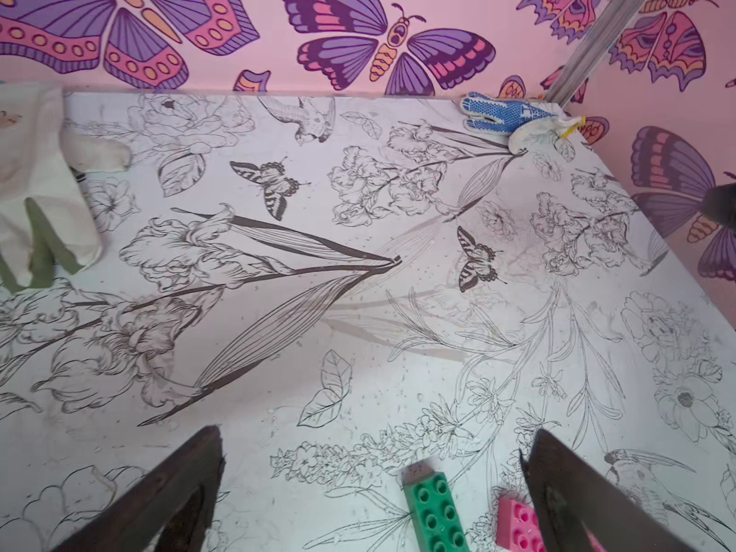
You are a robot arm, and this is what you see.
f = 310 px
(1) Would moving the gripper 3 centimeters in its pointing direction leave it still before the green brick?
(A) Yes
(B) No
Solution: (A) Yes
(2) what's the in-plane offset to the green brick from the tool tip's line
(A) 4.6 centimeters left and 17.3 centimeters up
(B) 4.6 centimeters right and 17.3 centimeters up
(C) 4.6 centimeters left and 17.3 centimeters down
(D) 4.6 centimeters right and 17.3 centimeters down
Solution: (D) 4.6 centimeters right and 17.3 centimeters down
